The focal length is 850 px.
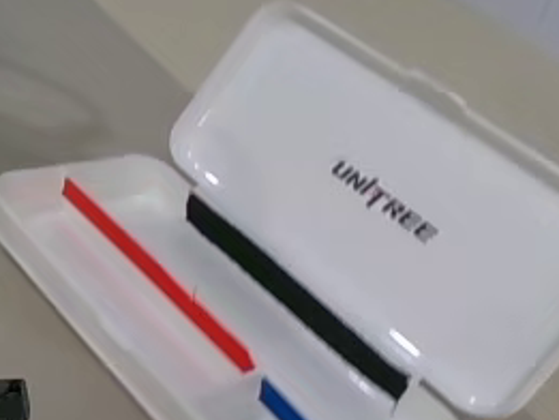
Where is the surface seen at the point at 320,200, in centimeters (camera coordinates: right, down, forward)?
(1.4, -0.3, 30.5)

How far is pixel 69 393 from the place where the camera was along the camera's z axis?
279 millimetres

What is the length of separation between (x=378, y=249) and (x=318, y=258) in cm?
2.1

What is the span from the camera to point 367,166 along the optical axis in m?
0.302

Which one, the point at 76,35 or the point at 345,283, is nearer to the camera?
the point at 345,283

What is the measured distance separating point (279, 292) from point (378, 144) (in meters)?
0.066

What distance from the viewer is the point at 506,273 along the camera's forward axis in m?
0.270

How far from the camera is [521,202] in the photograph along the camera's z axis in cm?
27.5

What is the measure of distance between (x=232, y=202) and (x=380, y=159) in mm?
59

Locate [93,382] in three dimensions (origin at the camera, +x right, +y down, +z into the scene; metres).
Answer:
(-0.065, 0.060, 0.289)

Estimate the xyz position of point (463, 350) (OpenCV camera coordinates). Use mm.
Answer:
(59, 45, 267)

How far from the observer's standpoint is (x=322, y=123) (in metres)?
0.315

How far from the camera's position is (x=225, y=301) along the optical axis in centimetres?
32.7

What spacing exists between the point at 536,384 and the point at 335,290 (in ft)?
0.243

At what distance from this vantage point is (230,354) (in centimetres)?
30.2

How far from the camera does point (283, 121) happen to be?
32.3 centimetres

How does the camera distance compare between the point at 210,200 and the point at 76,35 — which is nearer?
the point at 210,200

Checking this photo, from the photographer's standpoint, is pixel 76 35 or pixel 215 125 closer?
pixel 215 125

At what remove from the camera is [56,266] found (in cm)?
31.4

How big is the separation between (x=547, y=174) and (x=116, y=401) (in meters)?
0.160

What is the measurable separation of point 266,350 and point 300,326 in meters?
0.019
